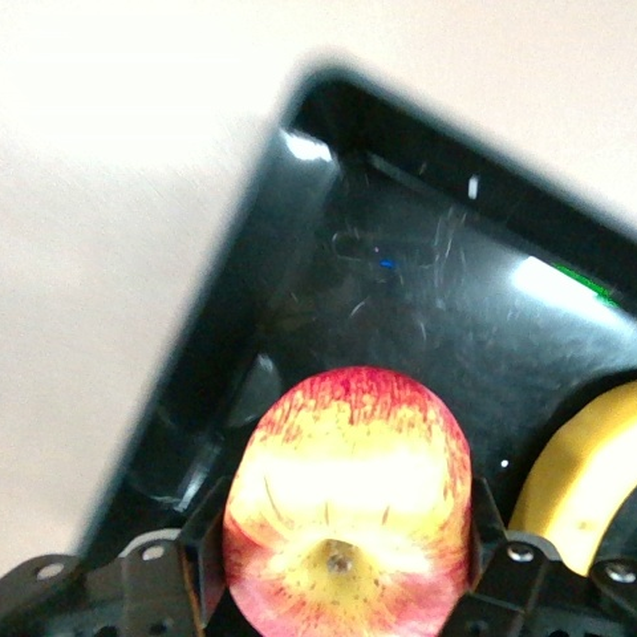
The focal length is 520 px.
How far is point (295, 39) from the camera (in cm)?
24.4
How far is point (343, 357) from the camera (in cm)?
26.7
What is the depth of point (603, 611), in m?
0.101
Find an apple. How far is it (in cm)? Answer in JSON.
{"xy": [348, 504], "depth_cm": 11.8}
